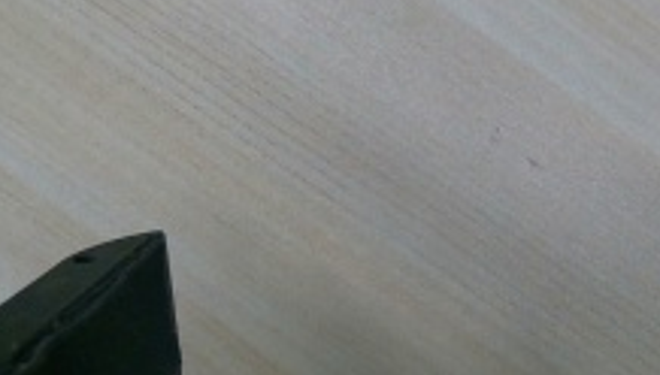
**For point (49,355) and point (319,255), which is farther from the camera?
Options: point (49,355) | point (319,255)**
point (319,255)

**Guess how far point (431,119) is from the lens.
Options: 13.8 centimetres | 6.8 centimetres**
13.8 centimetres

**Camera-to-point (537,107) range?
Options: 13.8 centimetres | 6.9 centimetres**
13.8 centimetres

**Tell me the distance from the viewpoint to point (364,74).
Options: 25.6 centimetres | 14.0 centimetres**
14.0 centimetres

